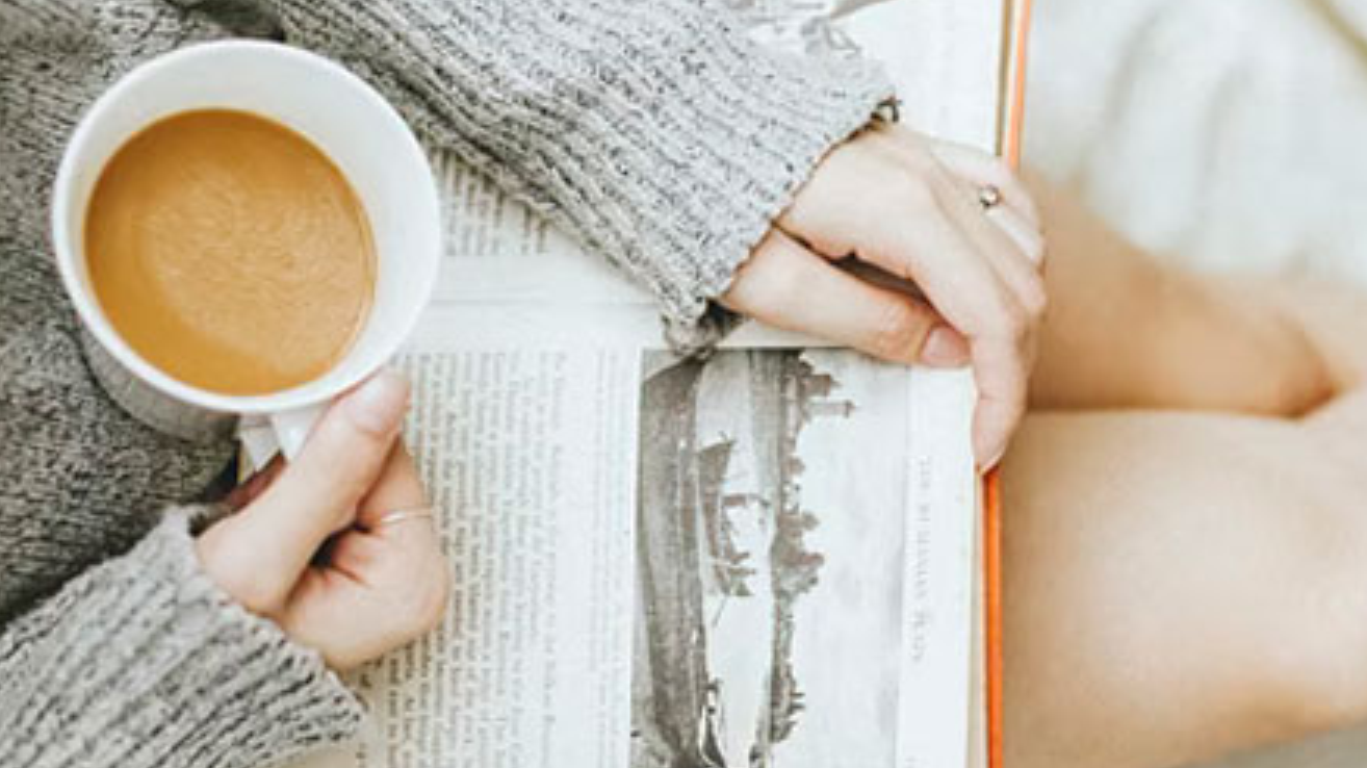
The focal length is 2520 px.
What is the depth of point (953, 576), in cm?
65.5
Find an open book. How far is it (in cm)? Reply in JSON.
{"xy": [706, 497], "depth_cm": 65.7}
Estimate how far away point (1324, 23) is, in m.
0.949
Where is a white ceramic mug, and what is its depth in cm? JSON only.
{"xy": [338, 138], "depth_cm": 59.3}
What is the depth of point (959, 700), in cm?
65.1
